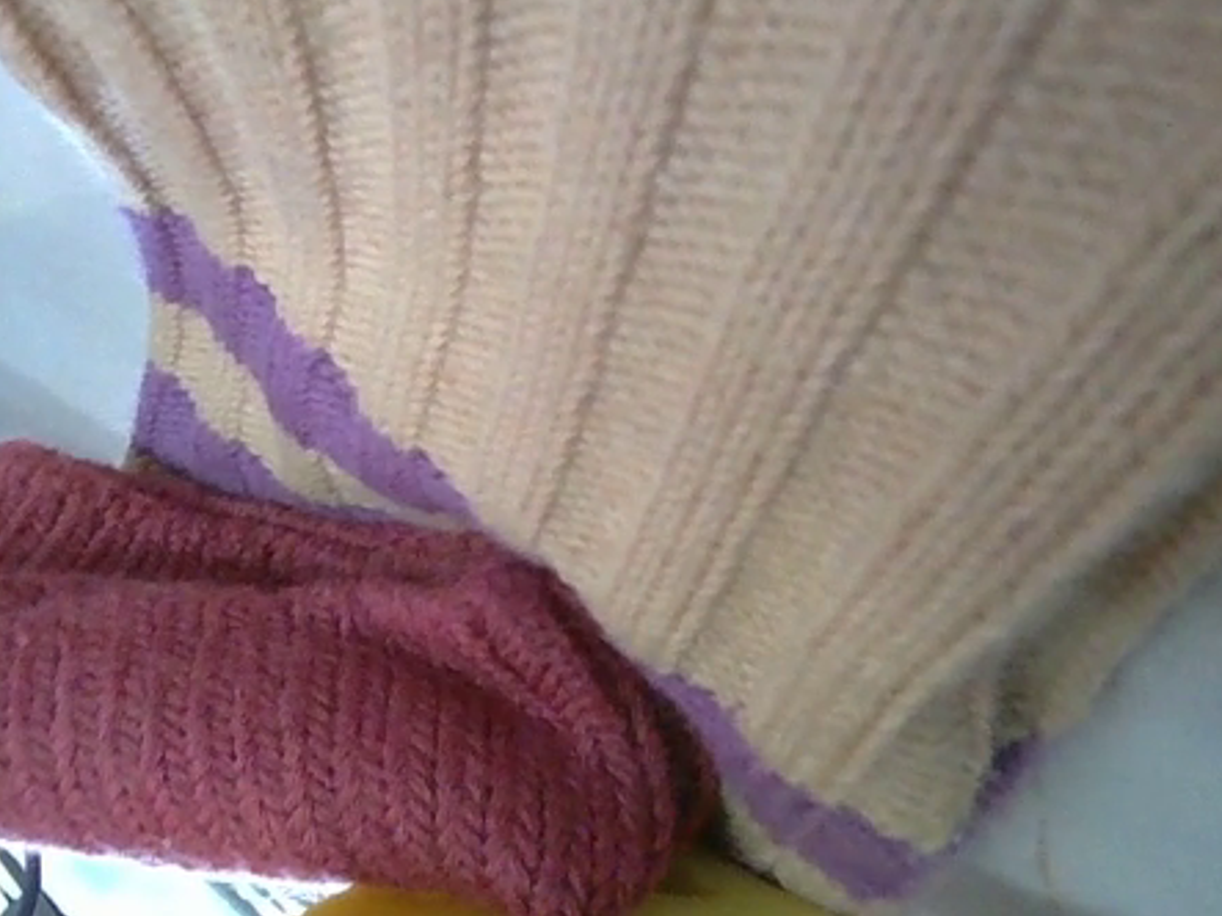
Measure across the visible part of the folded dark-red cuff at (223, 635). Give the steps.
Physical size ≈ 2.9 cm
Endpoints: (158, 862), (263, 499)
Size in pixels = √((263 − 158)² + (862 − 499)²) = 378 px
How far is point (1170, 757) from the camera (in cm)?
6.3
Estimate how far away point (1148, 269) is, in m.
0.044
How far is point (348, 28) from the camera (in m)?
0.060
